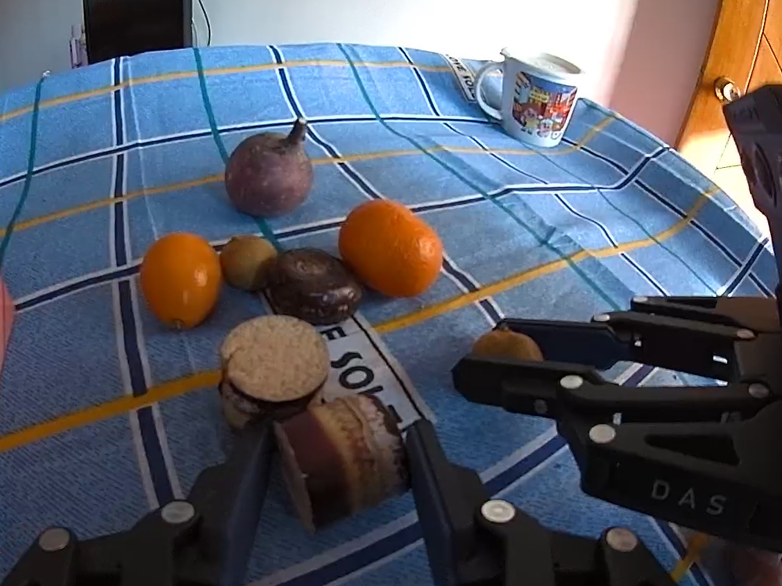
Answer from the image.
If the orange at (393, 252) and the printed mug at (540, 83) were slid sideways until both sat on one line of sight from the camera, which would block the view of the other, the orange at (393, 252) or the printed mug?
the orange
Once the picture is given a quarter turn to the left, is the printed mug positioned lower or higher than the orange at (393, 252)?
higher
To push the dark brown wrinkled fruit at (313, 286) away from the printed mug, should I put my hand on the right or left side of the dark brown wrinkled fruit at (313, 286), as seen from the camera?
right
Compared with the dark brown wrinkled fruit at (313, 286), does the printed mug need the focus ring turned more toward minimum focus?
no
